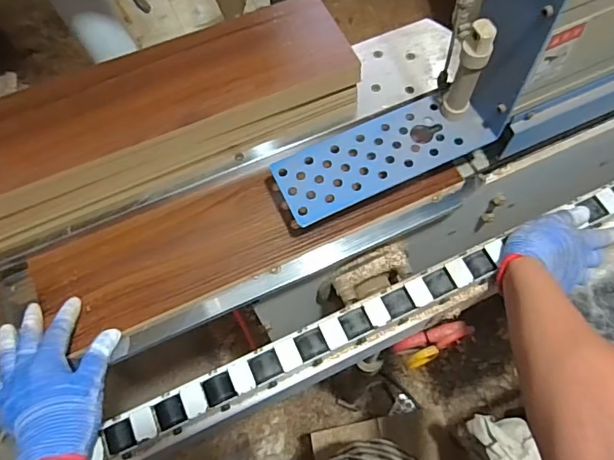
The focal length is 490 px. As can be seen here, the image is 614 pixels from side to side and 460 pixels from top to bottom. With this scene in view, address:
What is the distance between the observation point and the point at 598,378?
33.4 centimetres

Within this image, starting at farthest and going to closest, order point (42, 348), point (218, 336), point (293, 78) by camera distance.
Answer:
point (218, 336), point (293, 78), point (42, 348)

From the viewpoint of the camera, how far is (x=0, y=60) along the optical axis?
1944 mm

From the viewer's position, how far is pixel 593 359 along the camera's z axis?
346 mm

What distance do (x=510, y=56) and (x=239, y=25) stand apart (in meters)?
0.286

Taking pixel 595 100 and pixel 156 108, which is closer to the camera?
pixel 156 108

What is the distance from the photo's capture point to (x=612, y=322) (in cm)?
63.0

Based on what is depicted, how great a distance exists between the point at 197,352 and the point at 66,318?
104.1 centimetres

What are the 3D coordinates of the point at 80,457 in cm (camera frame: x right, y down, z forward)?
(-18.7, 18.8, 41.5)

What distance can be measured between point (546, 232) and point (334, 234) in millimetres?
221

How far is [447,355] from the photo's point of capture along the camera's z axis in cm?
134.6

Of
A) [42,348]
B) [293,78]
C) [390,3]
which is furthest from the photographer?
[390,3]

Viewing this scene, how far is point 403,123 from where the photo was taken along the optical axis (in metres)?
0.519

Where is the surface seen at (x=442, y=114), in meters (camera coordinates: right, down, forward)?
(0.144, -0.123, 0.515)

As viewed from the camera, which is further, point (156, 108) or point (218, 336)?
point (218, 336)

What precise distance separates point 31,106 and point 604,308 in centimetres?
70.7

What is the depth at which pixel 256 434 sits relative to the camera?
1.337 m

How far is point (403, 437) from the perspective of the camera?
1058 mm

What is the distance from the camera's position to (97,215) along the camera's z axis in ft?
1.770

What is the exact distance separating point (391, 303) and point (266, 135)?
228 millimetres

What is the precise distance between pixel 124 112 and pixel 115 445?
31.8 cm

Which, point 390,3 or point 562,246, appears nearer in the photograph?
point 562,246

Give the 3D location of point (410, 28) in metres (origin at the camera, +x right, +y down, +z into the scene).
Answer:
(0.134, -0.261, 0.630)
